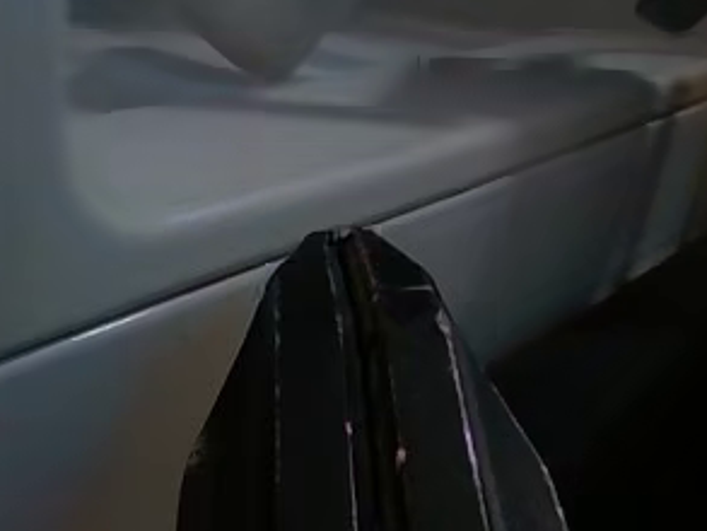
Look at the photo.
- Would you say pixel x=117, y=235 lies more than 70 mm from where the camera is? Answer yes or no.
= Yes
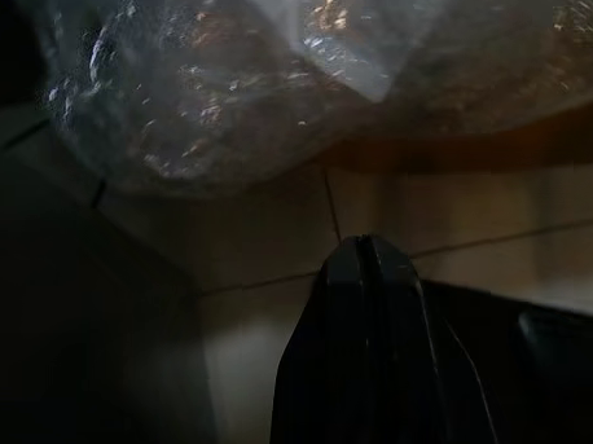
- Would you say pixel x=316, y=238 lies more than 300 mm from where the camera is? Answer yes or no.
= Yes
